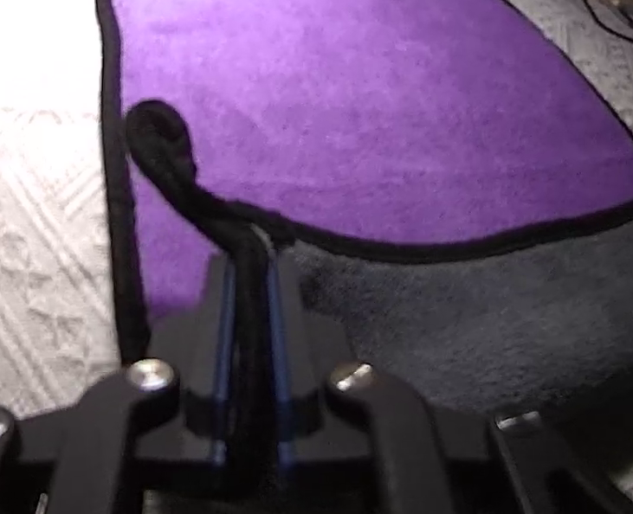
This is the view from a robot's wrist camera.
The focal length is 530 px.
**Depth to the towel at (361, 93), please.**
~24 centimetres

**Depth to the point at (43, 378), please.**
~13 centimetres

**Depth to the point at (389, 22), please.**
~28 centimetres

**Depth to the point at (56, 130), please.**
~18 centimetres

